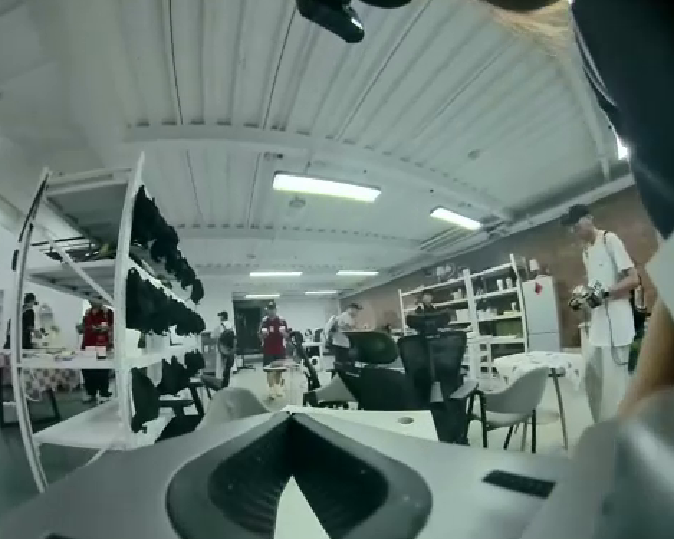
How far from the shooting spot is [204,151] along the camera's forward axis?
1.877 metres

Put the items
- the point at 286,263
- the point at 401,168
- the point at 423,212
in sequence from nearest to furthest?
the point at 401,168, the point at 423,212, the point at 286,263

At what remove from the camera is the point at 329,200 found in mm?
3240

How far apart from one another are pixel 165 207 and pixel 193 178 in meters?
0.768

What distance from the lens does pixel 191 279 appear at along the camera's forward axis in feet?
5.810

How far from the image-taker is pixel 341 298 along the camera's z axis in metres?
5.221

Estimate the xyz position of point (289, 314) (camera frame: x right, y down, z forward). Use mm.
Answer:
(-1050, 993, 4711)

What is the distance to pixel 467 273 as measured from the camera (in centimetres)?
431.3

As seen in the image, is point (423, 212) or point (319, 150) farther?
point (423, 212)

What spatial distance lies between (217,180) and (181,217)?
1056mm

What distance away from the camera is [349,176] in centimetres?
276.4

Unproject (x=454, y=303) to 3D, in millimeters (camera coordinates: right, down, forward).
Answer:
(2542, 667, 4514)

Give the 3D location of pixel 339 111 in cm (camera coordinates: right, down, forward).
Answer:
(7.9, -144.5, 184.1)

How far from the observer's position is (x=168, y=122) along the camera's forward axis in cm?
141.3

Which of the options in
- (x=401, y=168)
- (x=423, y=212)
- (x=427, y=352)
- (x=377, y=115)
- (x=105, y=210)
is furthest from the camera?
(x=423, y=212)

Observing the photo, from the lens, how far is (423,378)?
1576 millimetres

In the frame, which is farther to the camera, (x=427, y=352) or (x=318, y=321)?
(x=318, y=321)

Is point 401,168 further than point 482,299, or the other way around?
point 482,299

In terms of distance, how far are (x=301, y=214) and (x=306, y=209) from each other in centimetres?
17.8

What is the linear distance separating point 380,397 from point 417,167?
2638 mm

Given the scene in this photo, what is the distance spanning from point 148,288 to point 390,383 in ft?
4.057

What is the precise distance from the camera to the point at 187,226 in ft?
9.983

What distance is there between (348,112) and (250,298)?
4.004 m
